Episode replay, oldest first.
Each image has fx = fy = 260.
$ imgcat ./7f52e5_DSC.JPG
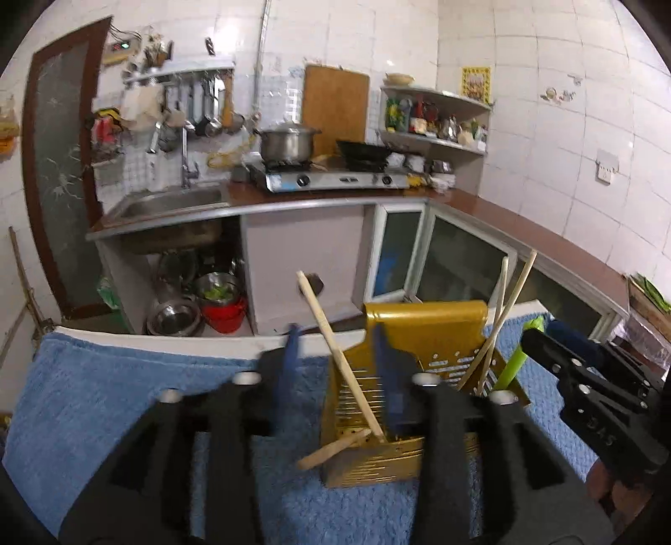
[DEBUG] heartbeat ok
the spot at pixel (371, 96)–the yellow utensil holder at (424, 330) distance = 168.7cm.
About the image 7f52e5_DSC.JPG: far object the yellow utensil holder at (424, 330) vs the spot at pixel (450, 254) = The spot at pixel (450, 254).
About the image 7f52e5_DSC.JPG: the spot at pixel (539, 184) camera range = 109.7cm.
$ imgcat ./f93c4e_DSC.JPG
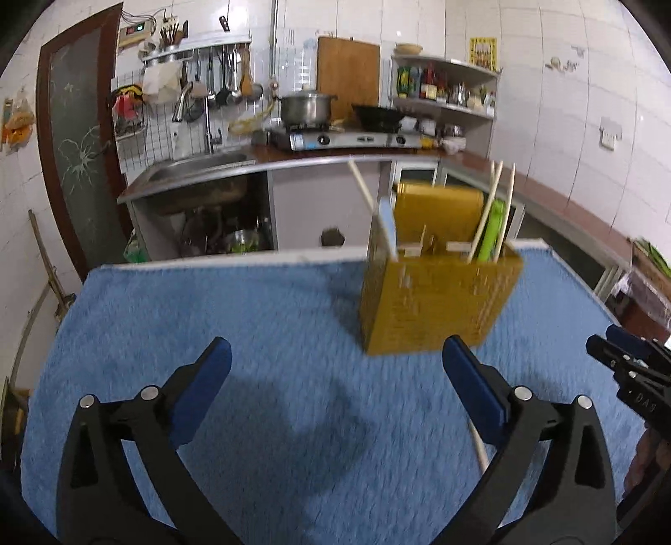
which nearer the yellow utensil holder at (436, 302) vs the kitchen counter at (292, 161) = The yellow utensil holder.
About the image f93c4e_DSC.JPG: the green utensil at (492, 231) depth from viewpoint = 25.0cm.
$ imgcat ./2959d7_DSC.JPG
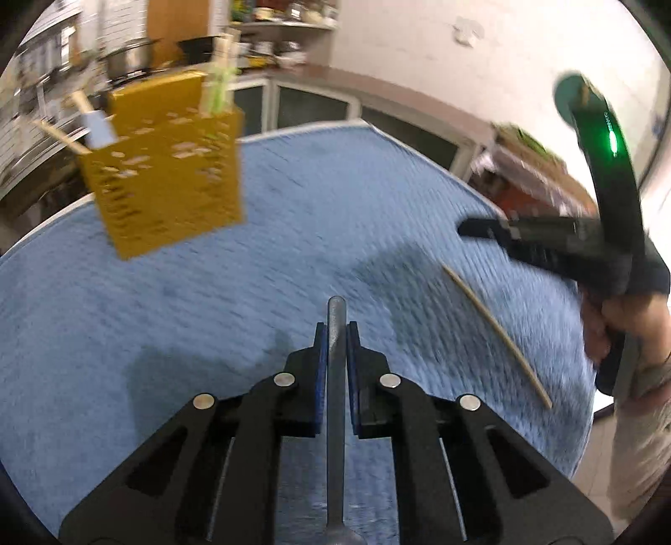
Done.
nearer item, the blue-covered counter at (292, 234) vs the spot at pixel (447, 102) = The blue-covered counter at (292, 234).
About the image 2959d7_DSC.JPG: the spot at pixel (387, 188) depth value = 37.5cm.
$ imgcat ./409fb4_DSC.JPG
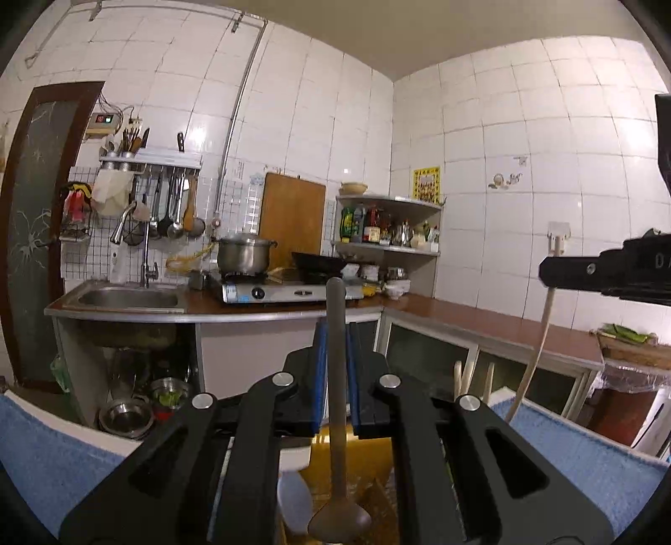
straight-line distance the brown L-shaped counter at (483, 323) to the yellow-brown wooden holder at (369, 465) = 114.1cm.
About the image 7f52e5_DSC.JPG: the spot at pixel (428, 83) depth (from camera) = 151.4cm.
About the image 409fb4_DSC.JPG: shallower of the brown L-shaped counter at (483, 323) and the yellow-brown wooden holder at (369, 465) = The yellow-brown wooden holder.
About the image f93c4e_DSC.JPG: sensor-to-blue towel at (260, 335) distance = 28.4cm.
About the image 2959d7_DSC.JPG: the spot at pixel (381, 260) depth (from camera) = 27.2cm.
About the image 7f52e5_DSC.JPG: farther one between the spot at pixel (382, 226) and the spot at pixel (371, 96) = The spot at pixel (371, 96).
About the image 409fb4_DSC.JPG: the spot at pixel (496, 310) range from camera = 133.3cm.
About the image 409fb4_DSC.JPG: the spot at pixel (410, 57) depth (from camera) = 160.4cm.
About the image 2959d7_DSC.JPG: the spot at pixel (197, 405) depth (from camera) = 6.1cm.
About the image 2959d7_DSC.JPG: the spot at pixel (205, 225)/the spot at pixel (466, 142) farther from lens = The spot at pixel (466, 142).
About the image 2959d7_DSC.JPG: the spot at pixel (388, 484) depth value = 13.3cm.
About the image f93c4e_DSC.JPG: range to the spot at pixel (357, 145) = 107.6cm.
